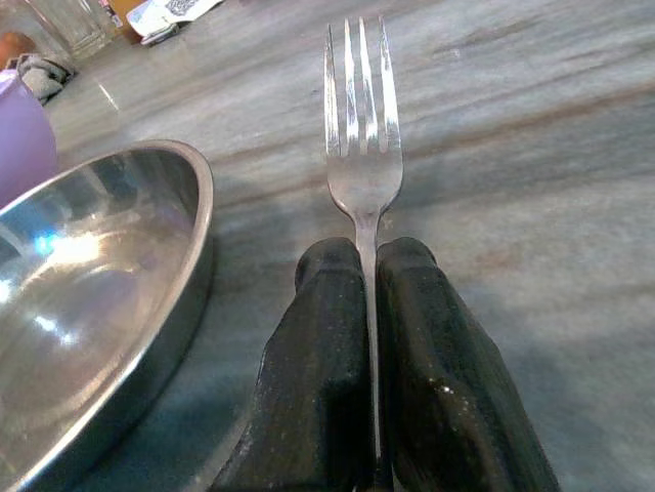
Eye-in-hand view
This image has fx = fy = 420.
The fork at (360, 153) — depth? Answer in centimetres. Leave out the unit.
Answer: 14.2
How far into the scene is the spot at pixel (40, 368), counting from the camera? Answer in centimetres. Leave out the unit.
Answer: 14.4
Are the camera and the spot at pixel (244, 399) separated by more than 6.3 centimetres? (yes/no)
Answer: yes
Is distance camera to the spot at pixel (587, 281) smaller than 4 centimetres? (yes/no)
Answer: no
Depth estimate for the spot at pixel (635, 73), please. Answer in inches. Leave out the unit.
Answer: 5.0
